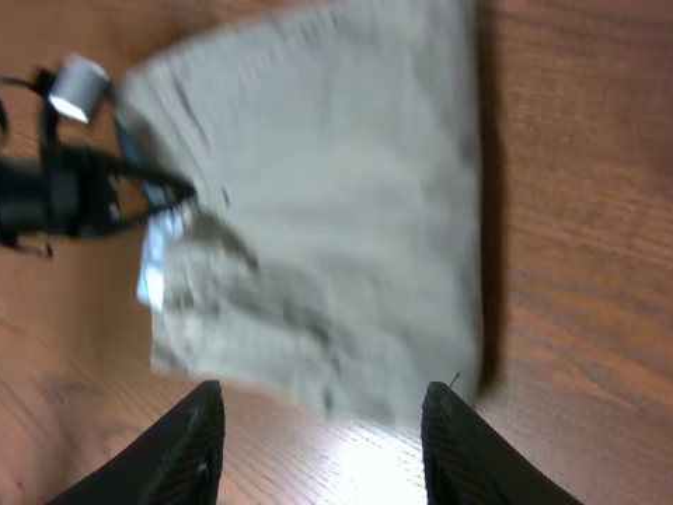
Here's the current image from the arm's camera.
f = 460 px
Okay, the point at (18,278) versus the point seen at (342,211): which one's closer to the camera?
The point seen at (342,211)

Checking: how far is the point at (544,58) from my camera right now? Round it.
Approx. 29 centimeters

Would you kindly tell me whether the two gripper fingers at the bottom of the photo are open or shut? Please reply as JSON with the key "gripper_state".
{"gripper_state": "open"}

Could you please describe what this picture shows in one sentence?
A piece of grey fabric lies on a brown wood-grain surface, with a black robotic gripper at its left edge and two black gripper fingers at the bottom of the view.

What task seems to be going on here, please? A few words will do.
Folding or handling a grey cloth

Say whether the point at (576,286) sits closer to the lens than the point at (82,300) does.
Yes

